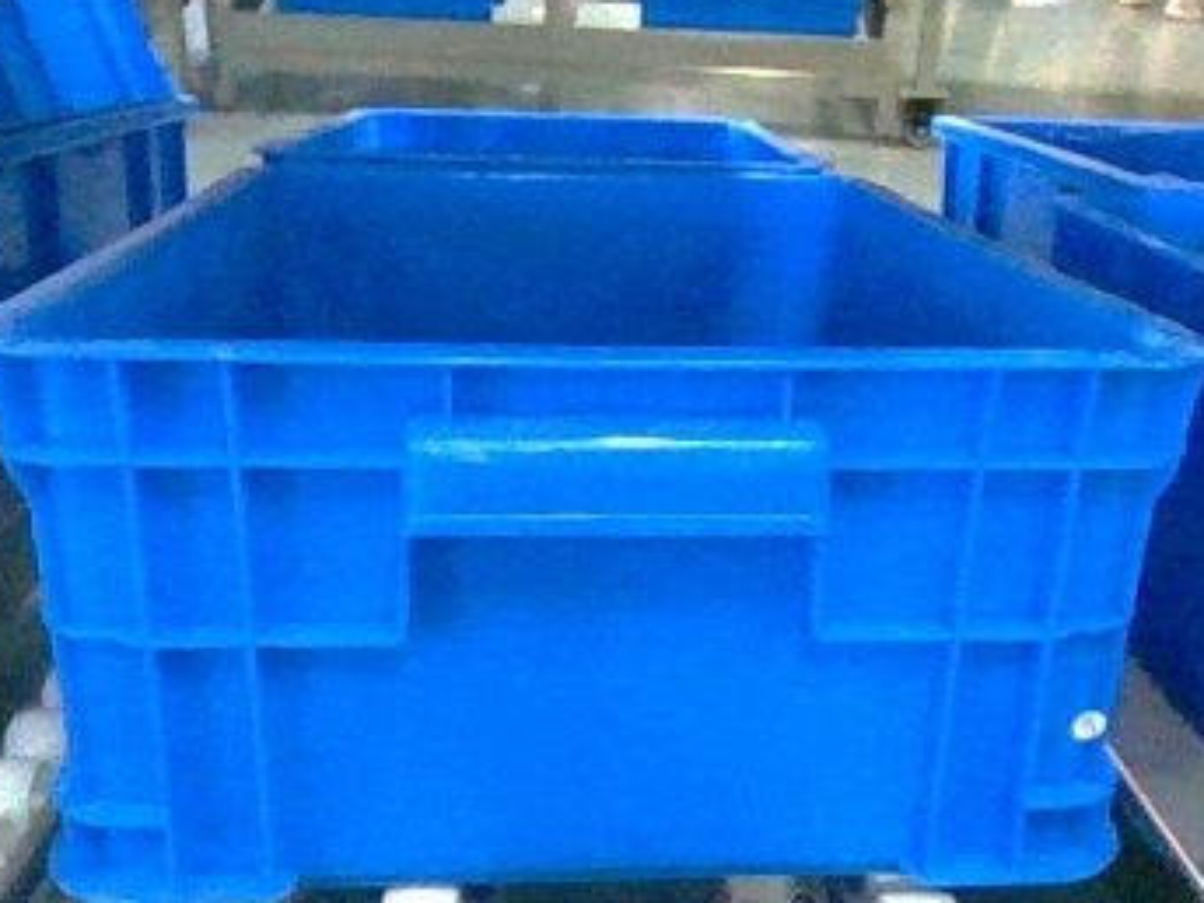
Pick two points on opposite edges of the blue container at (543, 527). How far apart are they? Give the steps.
Real size ≈ 29.0 cm
Endpoints: (38, 542), (1148, 511)
Apparent size = sqrt((1148 - 38)^2 + (542 - 511)^2) = 1110 px
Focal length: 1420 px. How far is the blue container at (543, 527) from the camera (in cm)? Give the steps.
Distance from the camera = focal length * real size / apparent size = 1420 * 29.0 / 1110 = 37.1 cm
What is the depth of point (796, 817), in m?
0.41
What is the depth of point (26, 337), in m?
0.36
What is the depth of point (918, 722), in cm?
39.5
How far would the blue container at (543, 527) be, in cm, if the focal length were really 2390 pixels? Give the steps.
Distance from the camera = focal length * real size / apparent size = 2390 * 29.0 / 1110 = 62.4 cm
